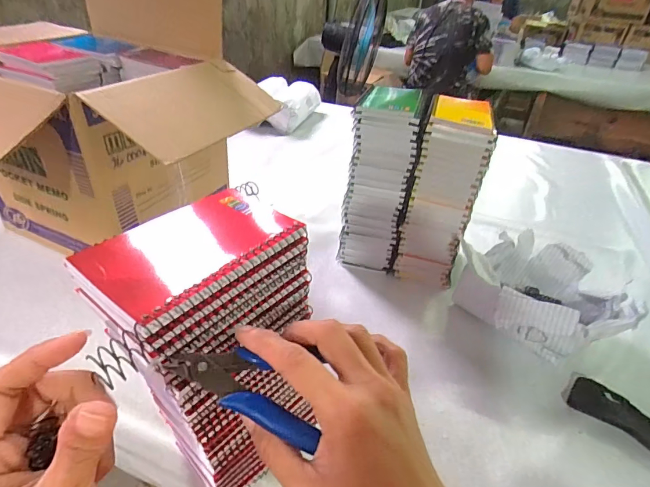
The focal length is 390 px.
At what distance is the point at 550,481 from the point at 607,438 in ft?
0.349

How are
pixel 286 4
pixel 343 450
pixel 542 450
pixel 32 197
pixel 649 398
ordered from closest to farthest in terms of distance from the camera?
pixel 343 450, pixel 542 450, pixel 649 398, pixel 32 197, pixel 286 4

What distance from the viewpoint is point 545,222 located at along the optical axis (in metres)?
0.838

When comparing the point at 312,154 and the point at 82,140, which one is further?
the point at 312,154

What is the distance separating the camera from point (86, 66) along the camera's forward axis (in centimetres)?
59.9

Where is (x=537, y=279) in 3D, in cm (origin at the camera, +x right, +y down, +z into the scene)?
(34.3, 5.9, 62.6)

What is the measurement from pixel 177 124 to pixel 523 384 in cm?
56.9

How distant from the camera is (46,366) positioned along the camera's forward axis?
18.7 centimetres

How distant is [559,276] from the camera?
60.8 centimetres

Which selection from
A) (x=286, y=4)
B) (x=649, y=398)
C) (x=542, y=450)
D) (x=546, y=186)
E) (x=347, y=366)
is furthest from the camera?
(x=286, y=4)

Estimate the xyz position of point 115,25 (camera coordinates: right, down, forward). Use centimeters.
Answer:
(-38.7, -40.3, 71.4)

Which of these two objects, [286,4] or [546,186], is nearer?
[546,186]

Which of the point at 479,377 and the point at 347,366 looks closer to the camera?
the point at 347,366

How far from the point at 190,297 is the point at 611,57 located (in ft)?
9.346

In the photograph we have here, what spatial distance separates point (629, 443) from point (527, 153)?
3.214 ft

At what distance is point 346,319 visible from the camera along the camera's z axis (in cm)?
58.6

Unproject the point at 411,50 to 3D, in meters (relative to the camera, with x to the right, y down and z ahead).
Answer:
(0.444, -0.998, 1.998)

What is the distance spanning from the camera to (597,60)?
87.93 inches

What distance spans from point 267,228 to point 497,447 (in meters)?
0.522

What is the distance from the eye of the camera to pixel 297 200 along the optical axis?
84.1 cm

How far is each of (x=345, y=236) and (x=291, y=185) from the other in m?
0.306

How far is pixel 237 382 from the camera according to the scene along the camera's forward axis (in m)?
0.210

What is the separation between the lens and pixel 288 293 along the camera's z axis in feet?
0.988
